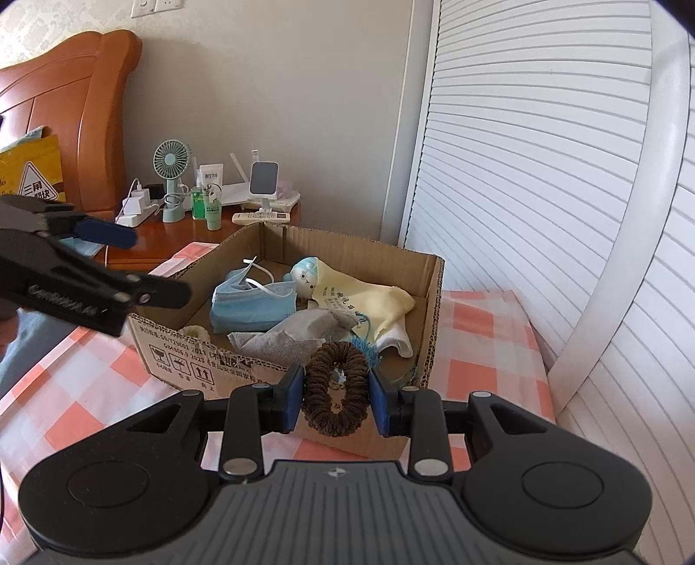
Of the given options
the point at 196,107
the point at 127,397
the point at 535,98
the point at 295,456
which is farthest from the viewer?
the point at 196,107

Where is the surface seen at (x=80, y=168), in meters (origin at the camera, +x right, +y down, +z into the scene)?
(-0.680, -0.338, 0.599)

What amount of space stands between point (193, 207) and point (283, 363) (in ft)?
2.080

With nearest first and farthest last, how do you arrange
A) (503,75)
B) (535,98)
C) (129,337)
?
(129,337)
(535,98)
(503,75)

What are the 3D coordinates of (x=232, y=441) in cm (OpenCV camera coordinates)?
(-2.6, 3.5, 7.0)

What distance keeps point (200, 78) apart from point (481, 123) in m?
0.750

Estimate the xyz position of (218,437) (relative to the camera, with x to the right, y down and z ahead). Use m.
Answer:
(-0.097, 0.114, 0.234)

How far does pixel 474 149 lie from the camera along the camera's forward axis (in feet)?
1.845

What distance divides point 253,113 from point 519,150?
2.324 ft

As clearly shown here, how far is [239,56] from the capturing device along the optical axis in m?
0.688

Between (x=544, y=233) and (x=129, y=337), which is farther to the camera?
(x=544, y=233)

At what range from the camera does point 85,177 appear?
614 millimetres

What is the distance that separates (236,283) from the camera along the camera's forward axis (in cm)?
30.1

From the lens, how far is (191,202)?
2.503 ft

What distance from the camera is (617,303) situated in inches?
9.04

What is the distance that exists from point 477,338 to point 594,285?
0.539 feet

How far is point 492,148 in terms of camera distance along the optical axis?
19.68 inches

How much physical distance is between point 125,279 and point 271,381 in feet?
0.376

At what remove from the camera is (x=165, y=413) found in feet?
0.277

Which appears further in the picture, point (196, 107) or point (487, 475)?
point (196, 107)

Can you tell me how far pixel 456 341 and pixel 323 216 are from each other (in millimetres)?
742

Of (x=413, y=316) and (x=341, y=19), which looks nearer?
(x=413, y=316)

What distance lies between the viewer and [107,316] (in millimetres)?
120
